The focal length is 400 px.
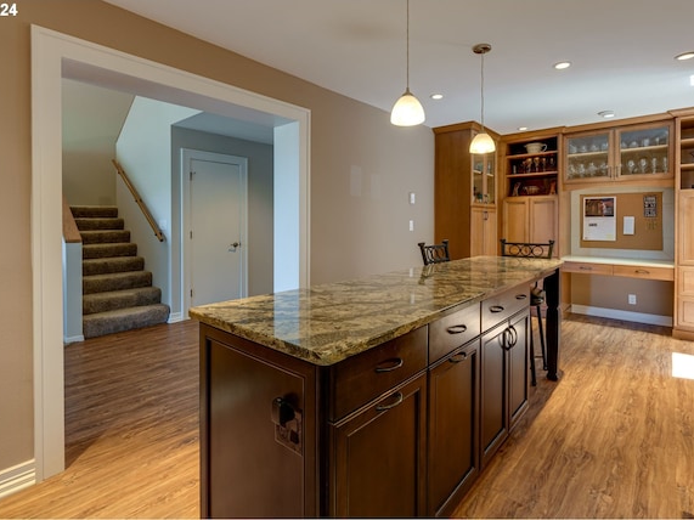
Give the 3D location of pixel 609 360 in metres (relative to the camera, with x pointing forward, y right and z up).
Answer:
(3.65, 2.41, -0.92)

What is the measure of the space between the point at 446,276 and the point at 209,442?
1.49 metres

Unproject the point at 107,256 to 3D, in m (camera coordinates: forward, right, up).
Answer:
(5.51, -3.28, 0.04)

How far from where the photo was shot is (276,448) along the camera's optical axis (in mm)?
1200

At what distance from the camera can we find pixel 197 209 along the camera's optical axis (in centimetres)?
527

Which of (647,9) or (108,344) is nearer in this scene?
(647,9)

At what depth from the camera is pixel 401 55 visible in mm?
2904

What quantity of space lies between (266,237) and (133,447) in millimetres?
4056

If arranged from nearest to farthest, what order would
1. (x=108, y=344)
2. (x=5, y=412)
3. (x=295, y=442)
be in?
(x=295, y=442), (x=5, y=412), (x=108, y=344)

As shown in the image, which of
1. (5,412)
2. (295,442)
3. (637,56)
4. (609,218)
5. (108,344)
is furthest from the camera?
(609,218)

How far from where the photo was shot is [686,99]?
3.85 m

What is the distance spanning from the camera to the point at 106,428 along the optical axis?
8.10ft

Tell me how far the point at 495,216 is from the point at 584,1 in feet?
11.4

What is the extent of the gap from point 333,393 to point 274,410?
0.20 m

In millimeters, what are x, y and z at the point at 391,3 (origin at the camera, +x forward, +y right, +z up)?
(2247, 253, 1446)

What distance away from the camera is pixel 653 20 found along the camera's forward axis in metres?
2.41

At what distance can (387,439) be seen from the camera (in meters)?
1.25

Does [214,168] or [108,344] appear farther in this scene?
[214,168]

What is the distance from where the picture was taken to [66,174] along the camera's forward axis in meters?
6.30

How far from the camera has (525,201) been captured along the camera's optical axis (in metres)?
5.55

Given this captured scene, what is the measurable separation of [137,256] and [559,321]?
5320mm

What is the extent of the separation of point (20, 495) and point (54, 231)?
1.24m

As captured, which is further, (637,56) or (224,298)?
(224,298)
